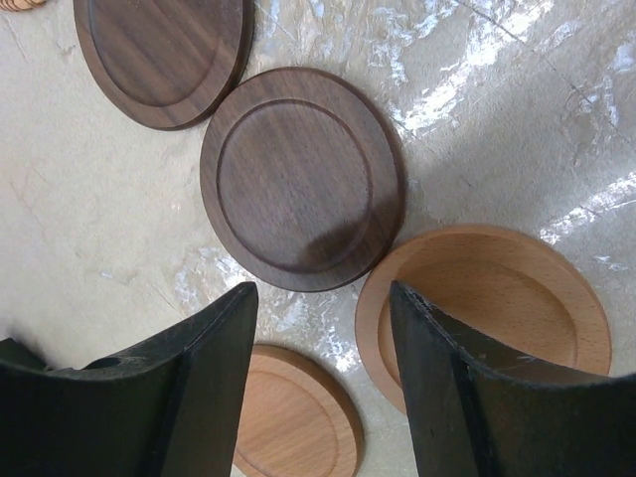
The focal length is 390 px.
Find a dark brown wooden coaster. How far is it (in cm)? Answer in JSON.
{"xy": [303, 178], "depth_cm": 15.3}
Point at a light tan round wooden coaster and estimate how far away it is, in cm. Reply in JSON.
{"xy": [495, 278], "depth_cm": 13.5}
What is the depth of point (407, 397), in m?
0.119
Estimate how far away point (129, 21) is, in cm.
16.4
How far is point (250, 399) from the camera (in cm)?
20.1
